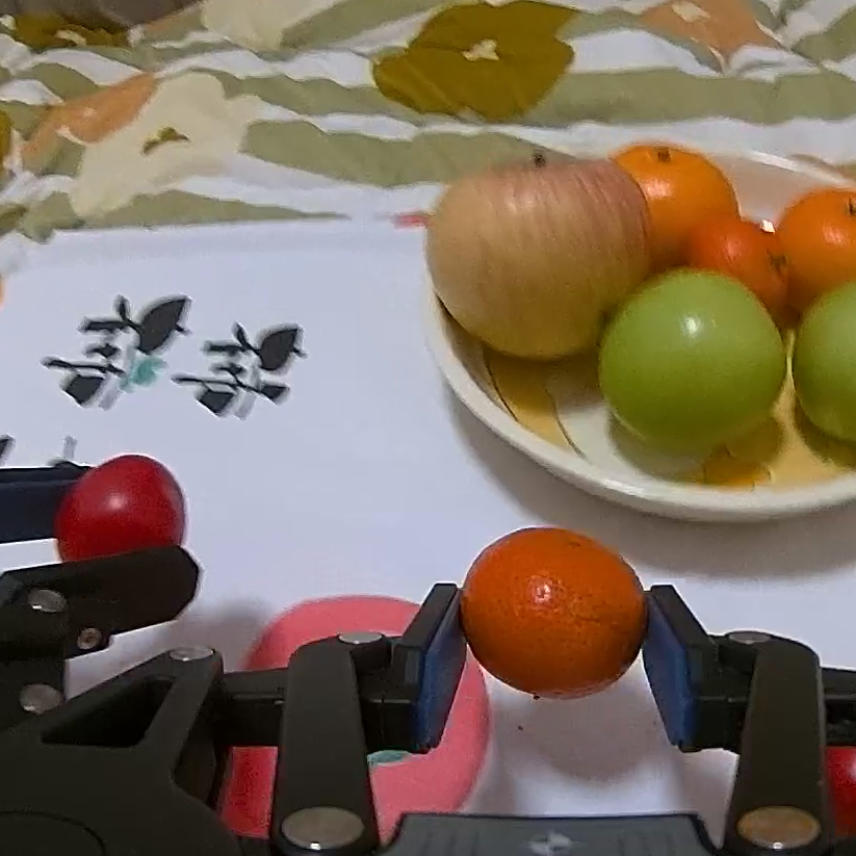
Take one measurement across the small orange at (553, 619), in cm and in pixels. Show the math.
Actual size ≈ 2.9 cm
Opposite edges: (553, 528), (553, 696)
Apparent size = 696 − 528 = 168 px
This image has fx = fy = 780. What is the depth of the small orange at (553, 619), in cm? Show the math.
Depth = focal length × actual size / apparent size = 780 × 2.9 / 168 = 13.5 cm
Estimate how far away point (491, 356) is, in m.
0.263
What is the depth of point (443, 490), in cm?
24.3
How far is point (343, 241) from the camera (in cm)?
34.1
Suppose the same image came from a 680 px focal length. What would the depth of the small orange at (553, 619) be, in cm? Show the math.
Depth = focal length × actual size / apparent size = 680 × 2.9 / 168 = 11.7 cm
